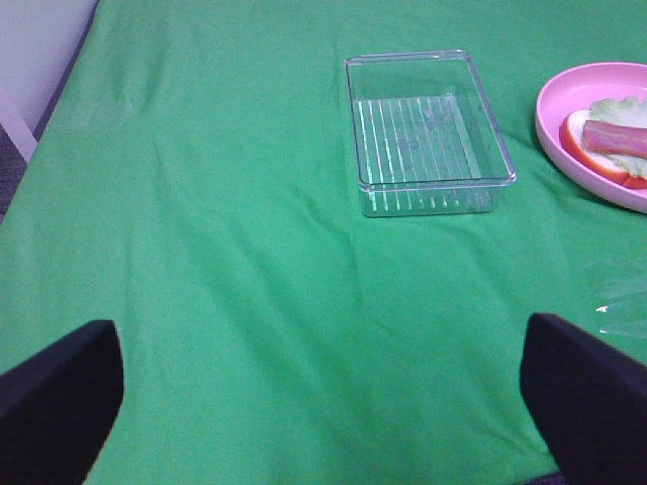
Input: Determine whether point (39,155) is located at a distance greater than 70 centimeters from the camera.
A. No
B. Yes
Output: A
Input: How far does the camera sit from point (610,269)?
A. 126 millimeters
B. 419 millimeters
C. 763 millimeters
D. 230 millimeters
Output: B
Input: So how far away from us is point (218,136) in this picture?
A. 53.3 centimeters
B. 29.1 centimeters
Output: A
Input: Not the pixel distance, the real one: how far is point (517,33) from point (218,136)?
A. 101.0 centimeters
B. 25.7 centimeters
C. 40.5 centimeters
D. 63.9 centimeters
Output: C
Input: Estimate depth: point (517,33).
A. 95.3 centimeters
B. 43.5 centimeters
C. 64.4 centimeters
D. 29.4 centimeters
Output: C
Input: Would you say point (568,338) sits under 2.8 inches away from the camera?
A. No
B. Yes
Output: A
